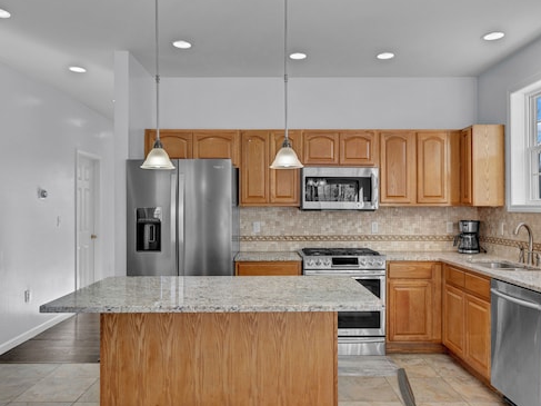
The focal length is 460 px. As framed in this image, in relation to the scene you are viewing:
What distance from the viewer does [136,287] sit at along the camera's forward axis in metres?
2.48

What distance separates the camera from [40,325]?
4981 millimetres

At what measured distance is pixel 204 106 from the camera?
4.87 m

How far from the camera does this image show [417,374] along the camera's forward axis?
3751 millimetres

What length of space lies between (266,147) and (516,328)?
267 centimetres

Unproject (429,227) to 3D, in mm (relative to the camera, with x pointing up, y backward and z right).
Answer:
(-258, -4850, 1683)

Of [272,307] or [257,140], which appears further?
[257,140]

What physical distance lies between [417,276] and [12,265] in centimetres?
387

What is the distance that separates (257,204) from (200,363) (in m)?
2.49

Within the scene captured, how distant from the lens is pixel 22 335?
15.1 ft

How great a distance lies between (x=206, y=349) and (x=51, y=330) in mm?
3653

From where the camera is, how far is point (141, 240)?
3953 millimetres

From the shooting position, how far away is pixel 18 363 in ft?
13.1

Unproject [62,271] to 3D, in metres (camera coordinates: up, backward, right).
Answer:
(-0.84, -5.52, -2.52)

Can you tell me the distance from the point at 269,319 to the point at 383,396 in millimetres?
1577

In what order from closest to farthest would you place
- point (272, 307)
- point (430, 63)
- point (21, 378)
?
point (272, 307)
point (21, 378)
point (430, 63)

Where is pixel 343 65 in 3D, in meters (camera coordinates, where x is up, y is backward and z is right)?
(1.34, -4.45, 0.71)

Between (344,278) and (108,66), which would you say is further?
(108,66)

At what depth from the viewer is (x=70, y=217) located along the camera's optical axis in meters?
5.76

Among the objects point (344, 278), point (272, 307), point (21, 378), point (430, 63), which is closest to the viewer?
point (272, 307)

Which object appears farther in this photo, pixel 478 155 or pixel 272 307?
pixel 478 155

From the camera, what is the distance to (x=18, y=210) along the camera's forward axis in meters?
4.54

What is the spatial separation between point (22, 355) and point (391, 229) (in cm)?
381
